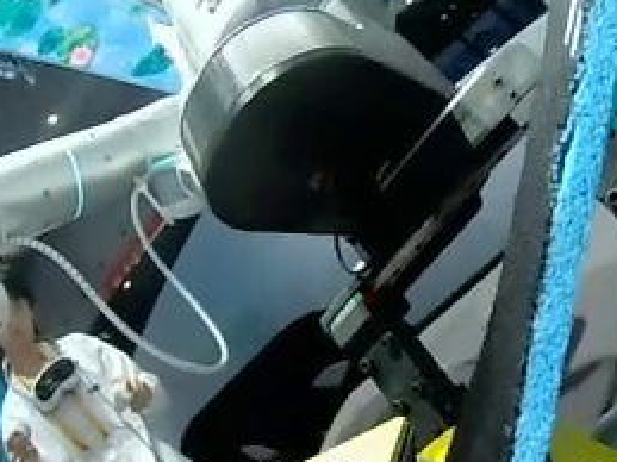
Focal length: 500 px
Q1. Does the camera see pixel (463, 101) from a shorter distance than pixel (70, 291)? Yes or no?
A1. yes

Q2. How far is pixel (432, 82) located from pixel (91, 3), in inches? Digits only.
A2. 263.8

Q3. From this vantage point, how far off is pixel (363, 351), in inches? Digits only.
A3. 7.6

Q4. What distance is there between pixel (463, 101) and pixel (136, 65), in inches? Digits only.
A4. 292.6

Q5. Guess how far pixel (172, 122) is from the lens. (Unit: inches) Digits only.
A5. 26.4

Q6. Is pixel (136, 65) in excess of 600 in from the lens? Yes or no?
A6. no

